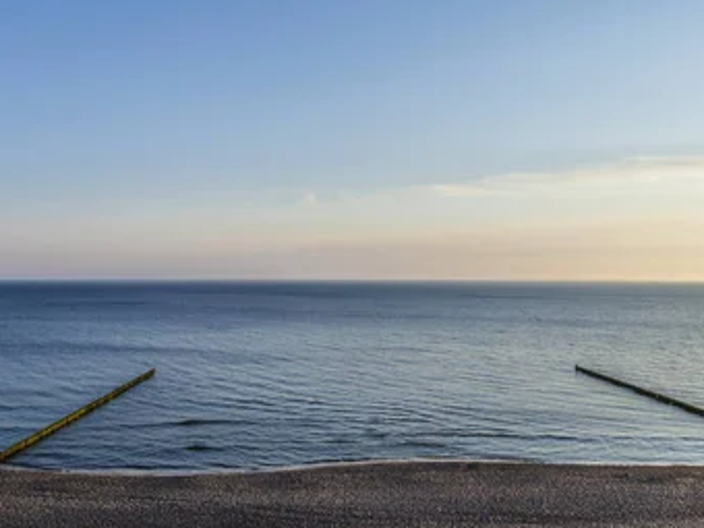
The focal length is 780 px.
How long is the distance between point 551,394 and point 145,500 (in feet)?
79.8

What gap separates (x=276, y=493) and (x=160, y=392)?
21.4 m

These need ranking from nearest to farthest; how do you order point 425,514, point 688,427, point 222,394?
1. point 425,514
2. point 688,427
3. point 222,394

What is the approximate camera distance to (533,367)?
48.1 meters

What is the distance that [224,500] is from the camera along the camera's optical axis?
16515mm

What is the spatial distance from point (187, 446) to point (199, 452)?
1.04 metres

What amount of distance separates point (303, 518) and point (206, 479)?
444 cm

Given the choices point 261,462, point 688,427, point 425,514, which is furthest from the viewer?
point 688,427

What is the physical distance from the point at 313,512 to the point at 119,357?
4210 centimetres

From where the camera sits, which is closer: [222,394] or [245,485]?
[245,485]

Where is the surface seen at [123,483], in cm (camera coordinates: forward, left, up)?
(1832, 525, -506)

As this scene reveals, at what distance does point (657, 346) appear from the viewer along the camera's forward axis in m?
65.1

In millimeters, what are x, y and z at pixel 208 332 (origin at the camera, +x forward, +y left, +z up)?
(79061, 14310, -6874)

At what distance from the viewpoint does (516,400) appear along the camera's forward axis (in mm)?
34708

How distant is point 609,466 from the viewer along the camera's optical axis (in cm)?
1972

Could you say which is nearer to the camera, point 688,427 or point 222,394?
point 688,427

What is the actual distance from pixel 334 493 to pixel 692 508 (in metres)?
7.34

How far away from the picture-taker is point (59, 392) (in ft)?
122

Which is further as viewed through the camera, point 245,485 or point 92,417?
point 92,417

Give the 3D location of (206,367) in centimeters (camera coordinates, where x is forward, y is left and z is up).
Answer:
(4754, 872, -624)

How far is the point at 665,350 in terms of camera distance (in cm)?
6111

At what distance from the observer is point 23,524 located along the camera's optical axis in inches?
575

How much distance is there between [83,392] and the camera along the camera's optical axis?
122 feet
